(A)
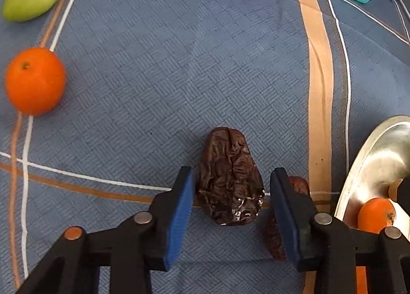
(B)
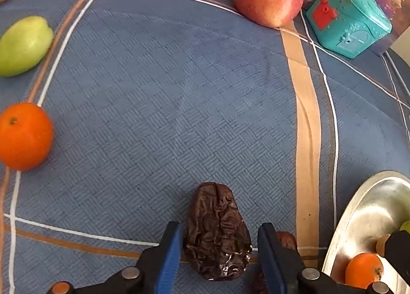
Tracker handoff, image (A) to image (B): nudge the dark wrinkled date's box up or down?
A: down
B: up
A
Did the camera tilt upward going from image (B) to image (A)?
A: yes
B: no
B
